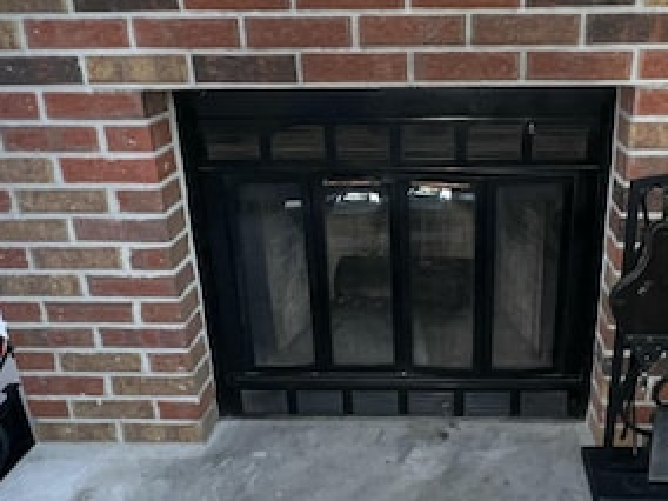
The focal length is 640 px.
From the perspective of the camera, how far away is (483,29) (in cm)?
112

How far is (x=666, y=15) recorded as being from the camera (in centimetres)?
105

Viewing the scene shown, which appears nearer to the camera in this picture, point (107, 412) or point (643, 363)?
point (643, 363)

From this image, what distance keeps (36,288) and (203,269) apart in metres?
0.34

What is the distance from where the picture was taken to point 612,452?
4.49ft

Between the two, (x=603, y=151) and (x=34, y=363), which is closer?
(x=603, y=151)

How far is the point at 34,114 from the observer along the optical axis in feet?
4.44

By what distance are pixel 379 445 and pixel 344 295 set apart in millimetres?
359

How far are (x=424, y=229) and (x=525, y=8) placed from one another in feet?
1.83

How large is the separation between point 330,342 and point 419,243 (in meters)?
0.34

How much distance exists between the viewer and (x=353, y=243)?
1526 mm

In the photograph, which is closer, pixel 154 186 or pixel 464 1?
pixel 464 1

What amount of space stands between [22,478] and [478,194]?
3.88ft

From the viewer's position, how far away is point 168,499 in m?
1.48

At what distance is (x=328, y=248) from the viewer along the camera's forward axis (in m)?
1.54

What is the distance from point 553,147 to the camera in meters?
1.31

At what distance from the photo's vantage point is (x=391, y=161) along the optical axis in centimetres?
139

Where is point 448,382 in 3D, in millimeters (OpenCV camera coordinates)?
(295, 322, 1596)

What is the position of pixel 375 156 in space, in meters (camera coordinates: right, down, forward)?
(0.10, -0.21, 1.40)

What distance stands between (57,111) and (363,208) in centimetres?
64

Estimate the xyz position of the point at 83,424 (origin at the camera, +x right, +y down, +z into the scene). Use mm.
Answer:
(-554, 392, 1642)
